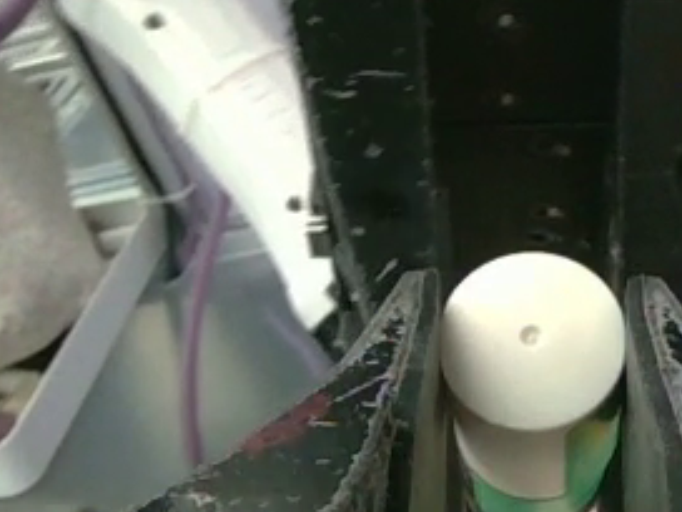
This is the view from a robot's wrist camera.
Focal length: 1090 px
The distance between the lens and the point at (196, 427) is 70.4 cm.
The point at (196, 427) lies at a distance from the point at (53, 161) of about 25.2 cm.
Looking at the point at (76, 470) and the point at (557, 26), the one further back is the point at (76, 470).
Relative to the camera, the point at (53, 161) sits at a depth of 84.3 cm.
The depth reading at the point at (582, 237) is 20.1 cm.
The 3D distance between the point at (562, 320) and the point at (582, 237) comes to 7.6 cm.
